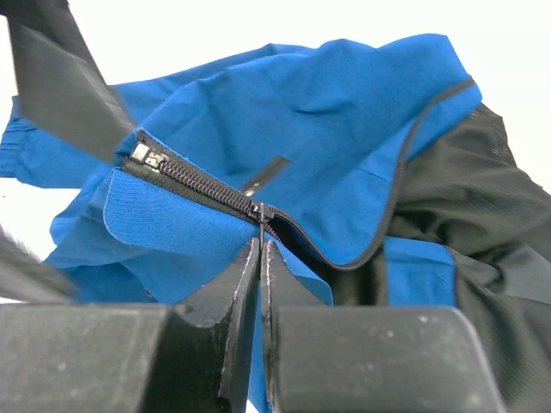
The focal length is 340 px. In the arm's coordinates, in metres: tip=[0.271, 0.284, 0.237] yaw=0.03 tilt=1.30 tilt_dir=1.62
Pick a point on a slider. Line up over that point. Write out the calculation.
Slider: pixel (257, 211)
Going straight down, the gripper lands at: (281, 310)
Gap right in the picture ≈ -0.002 m
Gap up in the picture ≈ 0.016 m
Picture right, in the arm's axes = (cos(yaw), sin(yaw)) = (cos(0.03), sin(0.03)) = (1.000, 0.030)
Picture up, in the arm's axes = (-sin(yaw), cos(yaw)) = (-0.030, 1.000)
Move = gap right × picture right + gap up × picture up = -0.002 × (1.000, 0.030) + 0.016 × (-0.030, 1.000) = (-0.002, 0.016) m
New position = tip + move = (0.271, 0.284) + (-0.002, 0.016) = (0.269, 0.300) m
Length of the move = √((-0.002)² + 0.016²) = 0.016 m
Lined up before the move (within 0.02 m)? 0.016 < 0.02, so yes
